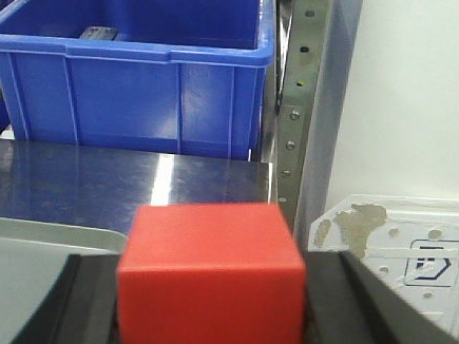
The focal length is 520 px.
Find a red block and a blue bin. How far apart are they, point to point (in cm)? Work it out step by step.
Red block: pixel (212, 274), depth ~ 8.5 cm
Blue bin: pixel (174, 86), depth ~ 61.2 cm
Offset across the image ~ 10.2 cm
Depth offset = 61.2 - 8.5 = 52.7 cm
Total distance = sqrt(offset across the image**2 + depth offset**2) = sqrt(10.2**2 + 52.7**2) = 53.7 cm
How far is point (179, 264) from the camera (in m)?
0.085
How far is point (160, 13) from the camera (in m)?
1.008
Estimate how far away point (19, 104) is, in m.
0.647
